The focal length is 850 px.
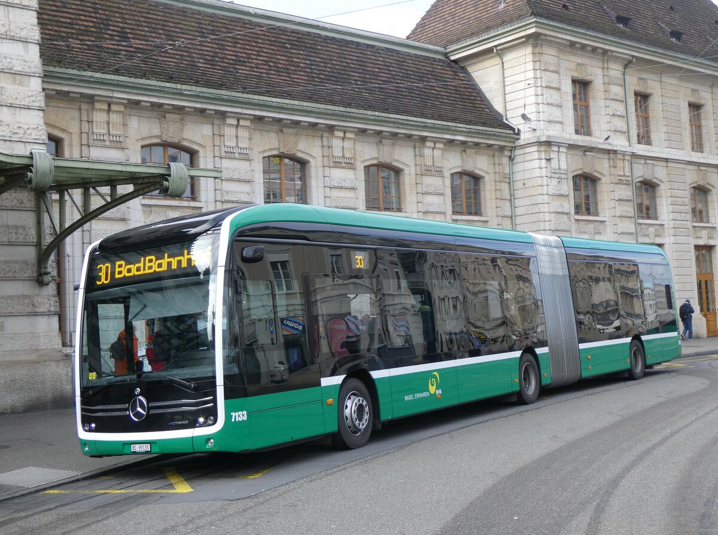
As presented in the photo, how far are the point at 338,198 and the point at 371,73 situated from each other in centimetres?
492

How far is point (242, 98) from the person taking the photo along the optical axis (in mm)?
21344

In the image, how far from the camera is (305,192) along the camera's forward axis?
927 inches

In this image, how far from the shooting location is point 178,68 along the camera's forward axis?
68.5ft

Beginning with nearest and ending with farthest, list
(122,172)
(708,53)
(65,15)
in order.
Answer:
(122,172) → (65,15) → (708,53)

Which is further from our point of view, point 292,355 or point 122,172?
point 122,172

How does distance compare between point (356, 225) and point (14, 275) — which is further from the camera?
point (14, 275)

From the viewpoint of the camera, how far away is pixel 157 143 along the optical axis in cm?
2042

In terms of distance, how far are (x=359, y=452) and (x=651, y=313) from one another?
39.6ft

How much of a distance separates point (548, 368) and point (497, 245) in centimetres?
288

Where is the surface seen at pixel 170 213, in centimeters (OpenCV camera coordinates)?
(-449, -129, 2020)

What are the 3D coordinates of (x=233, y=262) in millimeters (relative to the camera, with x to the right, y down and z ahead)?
(-1390, -56, 9336)

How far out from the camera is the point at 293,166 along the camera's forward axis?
23.3 meters

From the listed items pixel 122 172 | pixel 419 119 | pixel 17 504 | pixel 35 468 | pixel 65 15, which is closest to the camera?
pixel 17 504

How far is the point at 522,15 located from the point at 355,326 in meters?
20.5

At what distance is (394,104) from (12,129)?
12.8 meters

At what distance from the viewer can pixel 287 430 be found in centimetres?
977

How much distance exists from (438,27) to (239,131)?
14.9 meters

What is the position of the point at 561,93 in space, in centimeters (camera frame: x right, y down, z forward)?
(701, -601, 2927)

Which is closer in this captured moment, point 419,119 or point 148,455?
point 148,455

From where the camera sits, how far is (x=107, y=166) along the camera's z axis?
1335 cm

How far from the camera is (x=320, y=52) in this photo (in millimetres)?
25719

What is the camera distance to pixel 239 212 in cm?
965
